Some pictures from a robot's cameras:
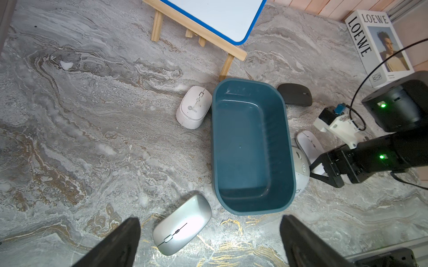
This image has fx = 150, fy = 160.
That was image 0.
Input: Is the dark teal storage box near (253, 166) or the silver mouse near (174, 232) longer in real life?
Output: The dark teal storage box
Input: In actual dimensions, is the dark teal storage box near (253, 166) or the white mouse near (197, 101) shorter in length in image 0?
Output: The white mouse
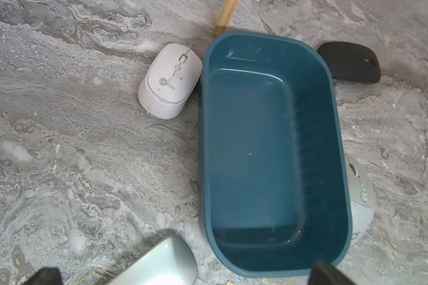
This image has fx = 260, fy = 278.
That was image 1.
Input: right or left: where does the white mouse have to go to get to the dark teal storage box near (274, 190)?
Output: Right
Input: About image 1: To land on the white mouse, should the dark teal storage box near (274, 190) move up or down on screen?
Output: Up
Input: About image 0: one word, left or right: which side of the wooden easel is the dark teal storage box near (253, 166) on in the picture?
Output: Right
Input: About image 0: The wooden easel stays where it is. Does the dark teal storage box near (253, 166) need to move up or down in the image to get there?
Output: Up
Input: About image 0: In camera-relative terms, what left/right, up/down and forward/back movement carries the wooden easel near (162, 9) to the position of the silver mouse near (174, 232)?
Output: Right by 27 millimetres / down by 375 millimetres / back by 19 millimetres
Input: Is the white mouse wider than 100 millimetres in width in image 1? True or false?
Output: False
